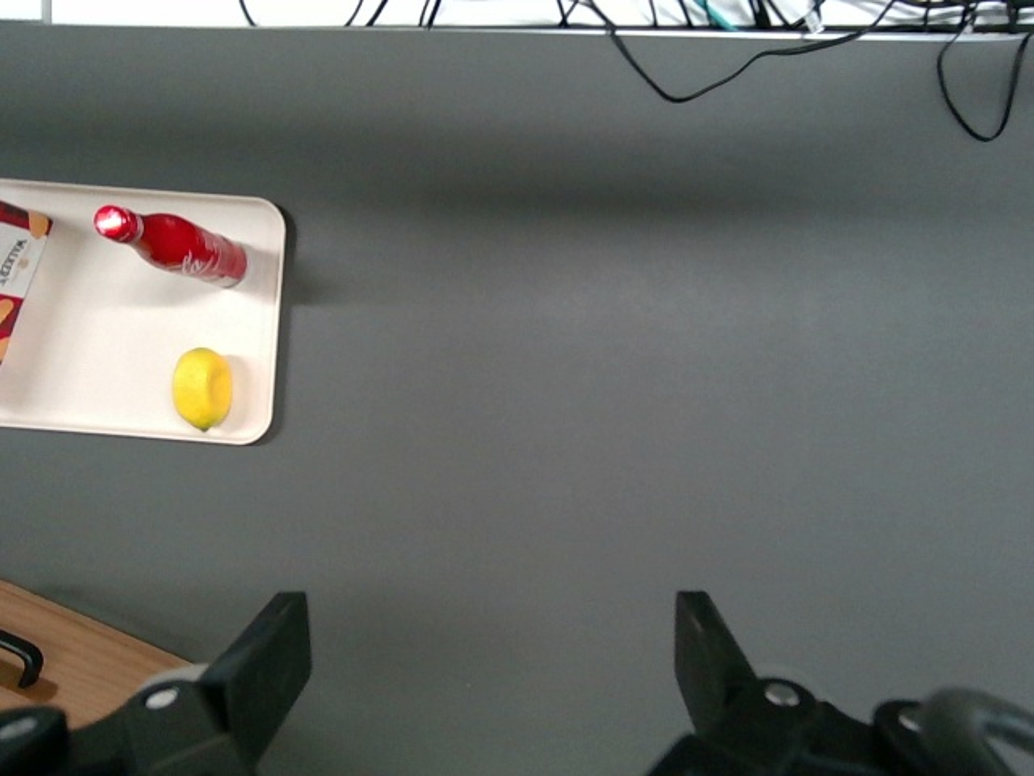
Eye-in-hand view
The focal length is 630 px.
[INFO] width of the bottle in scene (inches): 1.9
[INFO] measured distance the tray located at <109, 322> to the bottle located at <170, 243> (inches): 8.0
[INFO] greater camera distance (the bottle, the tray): tray
